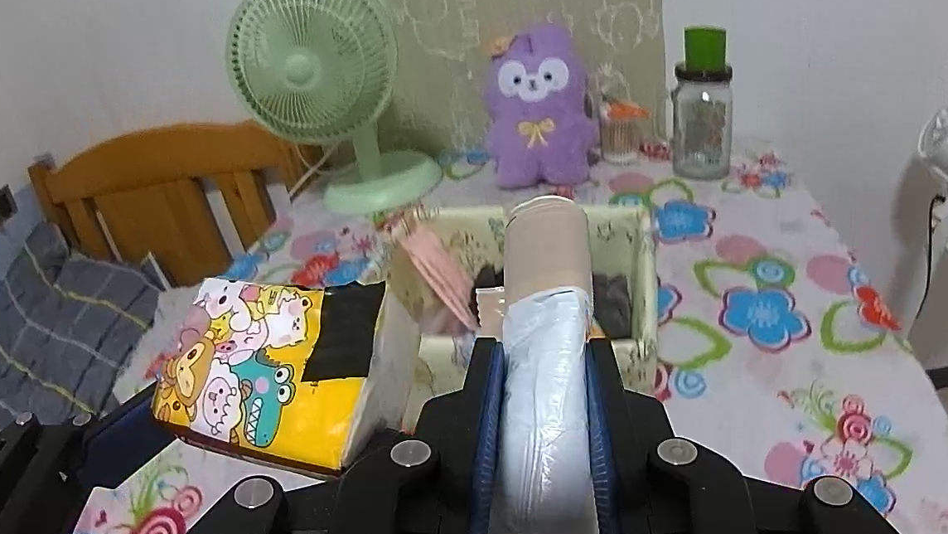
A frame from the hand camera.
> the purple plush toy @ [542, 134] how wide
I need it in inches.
~4.9 inches
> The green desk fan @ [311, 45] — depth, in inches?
~19.0 inches
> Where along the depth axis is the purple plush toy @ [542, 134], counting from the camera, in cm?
~61.8 centimeters
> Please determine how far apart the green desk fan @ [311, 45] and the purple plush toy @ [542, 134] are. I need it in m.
~0.293 meters
